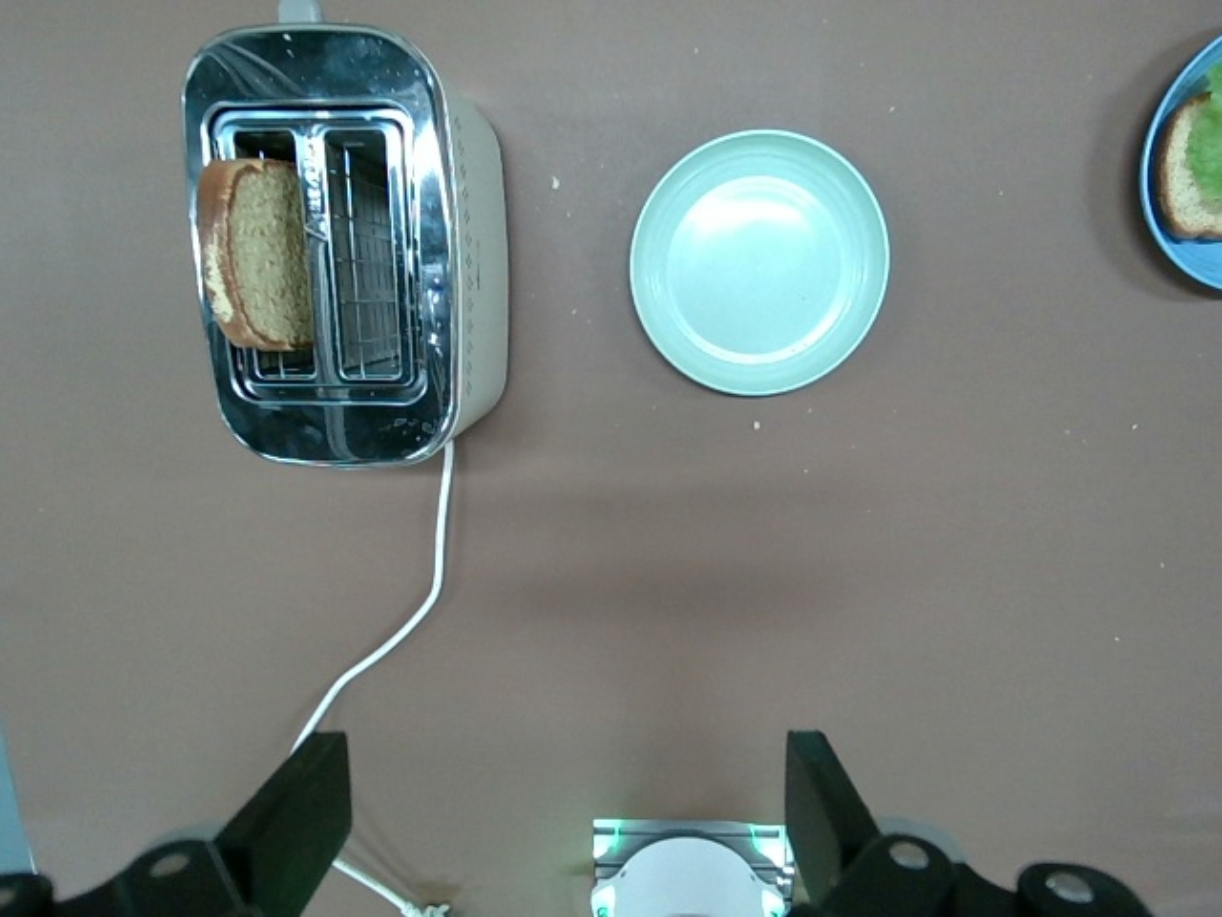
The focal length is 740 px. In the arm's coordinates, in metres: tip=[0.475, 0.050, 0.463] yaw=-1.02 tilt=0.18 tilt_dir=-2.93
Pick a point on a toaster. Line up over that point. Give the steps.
Toaster: at (392, 153)
Spot straight below the gripper: (637, 397)
Offset right in the picture ~ -0.128 m
Offset up in the picture ~ 0.169 m
Picture right, in the arm's axes = (cos(yaw), sin(yaw)) = (cos(-1.02), sin(-1.02)) = (0.523, -0.852)
Picture up, in the arm's axes = (-sin(yaw), cos(yaw)) = (0.852, 0.523)
Move = offset right * picture right + offset up * picture up = -0.128 * (0.523, -0.852) + 0.169 * (0.852, 0.523) = (0.077, 0.197) m
New position = tip + move = (0.475, 0.050) + (0.077, 0.197) = (0.552, 0.247) m
Distance to move = sqrt(0.077**2 + 0.197**2) = 0.212 m
Lined up before the move (within 0.02 m)? 0.212 >= 0.02, so no
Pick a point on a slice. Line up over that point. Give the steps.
Slice: at (249, 201)
Spot straight below the gripper: (637, 397)
Offset right in the picture ~ -0.201 m
Offset up in the picture ~ 0.143 m
Picture right, in the arm's axes = (cos(yaw), sin(yaw)) = (cos(-1.02), sin(-1.02)) = (0.523, -0.852)
Picture up, in the arm's axes = (-sin(yaw), cos(yaw)) = (0.852, 0.523)
Move = offset right * picture right + offset up * picture up = -0.201 * (0.523, -0.852) + 0.143 * (0.852, 0.523) = (0.017, 0.246) m
New position = tip + move = (0.475, 0.050) + (0.017, 0.246) = (0.492, 0.296) m
Distance to move = sqrt(0.017**2 + 0.246**2) = 0.247 m
Lined up before the move (within 0.02 m)? 0.247 >= 0.02, so no
